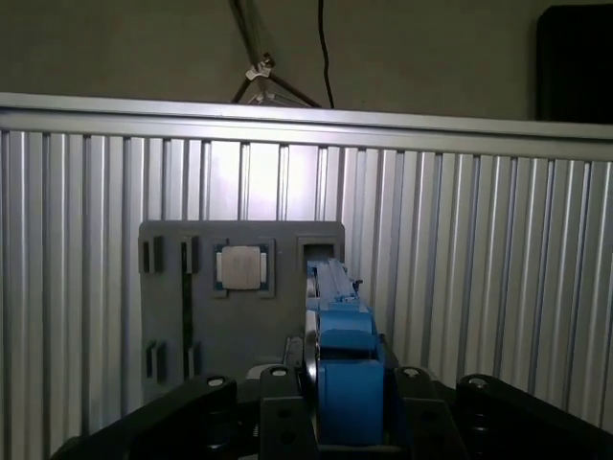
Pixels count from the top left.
Q1. From where the camera sits, does the point at <507, 180> lie nearer than the point at <446, 432>?
[A] Yes
[B] No
A1. [B]

Q2. Is the point at <491, 59> or the point at <499, 277> the nearer one?
[A] the point at <499, 277>
[B] the point at <491, 59>
A2. [A]

Q3. Depth of the point at <144, 126> from the viewer?
[A] 17.8 centimeters
[B] 37.6 centimeters
A3. [B]

Q4. how far away is the point at <543, 278> from the camera in this shot
[A] 18.0 centimeters
[B] 60.0 centimeters
[C] 26.9 centimeters
[D] 40.2 centimeters
A4. [D]

Q5. How far does the point at <446, 417> lie from the point of view of this shot?
[A] 9.0 centimeters
[B] 4.3 centimeters
A5. [A]

Q6. The point at <507, 180> is how far from the point at <446, 432>?
[A] 36.9 centimeters
[B] 18.9 centimeters
A6. [A]

